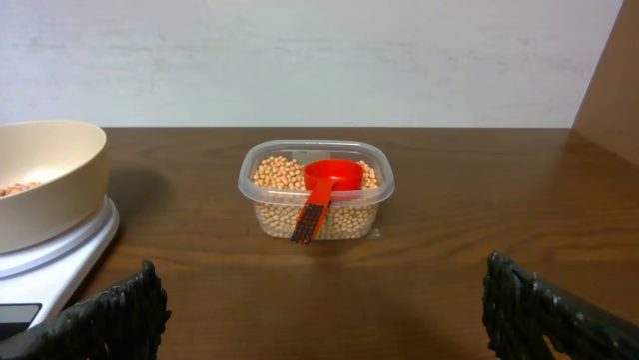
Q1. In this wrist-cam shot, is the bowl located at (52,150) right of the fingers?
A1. No

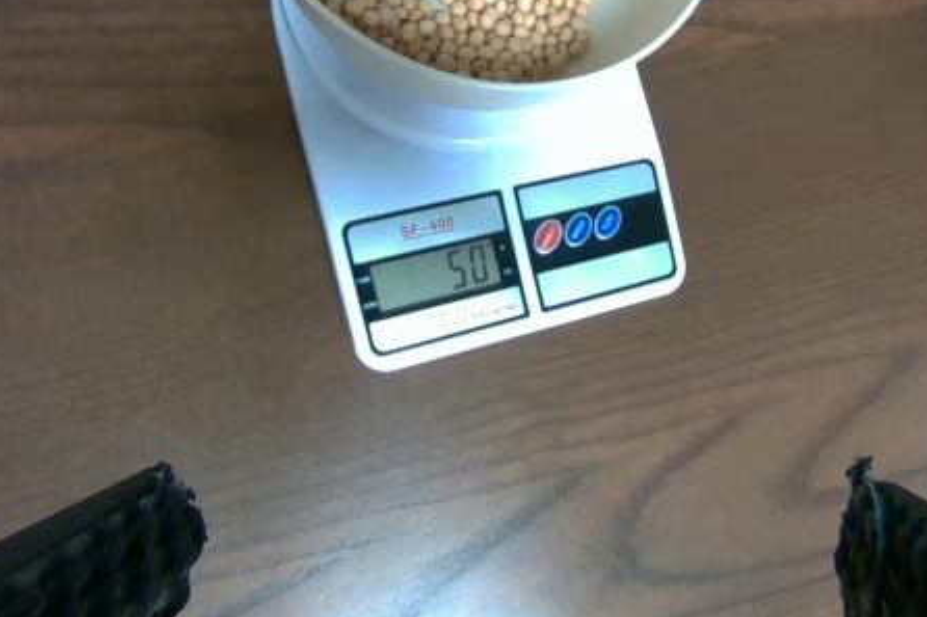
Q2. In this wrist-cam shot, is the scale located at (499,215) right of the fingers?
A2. No

